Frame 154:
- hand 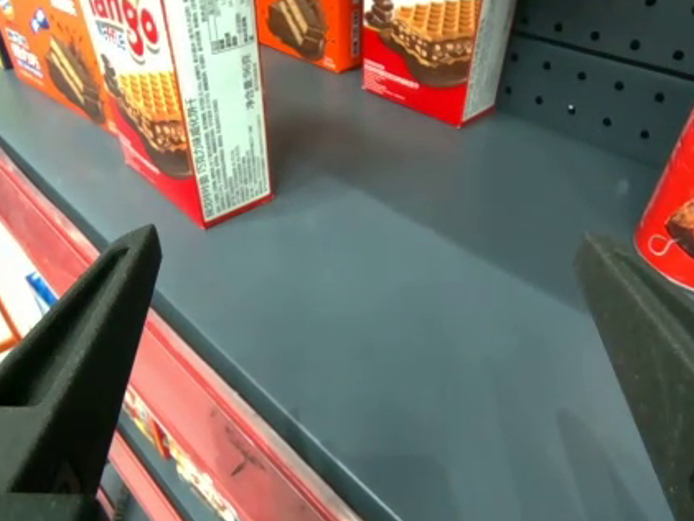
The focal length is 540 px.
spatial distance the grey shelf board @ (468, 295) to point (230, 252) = 0.13 metres
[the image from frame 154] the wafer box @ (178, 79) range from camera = 0.25 metres
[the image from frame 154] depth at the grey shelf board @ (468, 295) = 0.27 metres
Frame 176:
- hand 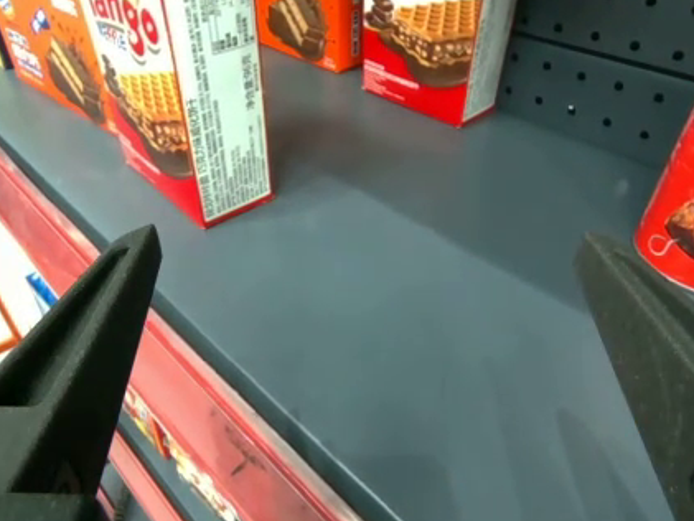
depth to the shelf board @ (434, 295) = 0.27 metres
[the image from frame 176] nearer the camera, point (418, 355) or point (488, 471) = point (488, 471)
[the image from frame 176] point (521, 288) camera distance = 0.28 metres
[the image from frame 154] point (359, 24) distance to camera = 0.47 metres
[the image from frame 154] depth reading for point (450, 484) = 0.20 metres
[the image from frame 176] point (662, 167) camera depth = 0.36 metres
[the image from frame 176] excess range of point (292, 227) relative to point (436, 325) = 0.06 metres
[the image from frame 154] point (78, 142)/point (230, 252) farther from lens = point (78, 142)
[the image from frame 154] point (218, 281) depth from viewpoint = 0.28 metres
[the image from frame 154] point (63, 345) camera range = 0.09 metres
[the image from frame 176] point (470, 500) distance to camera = 0.20 metres
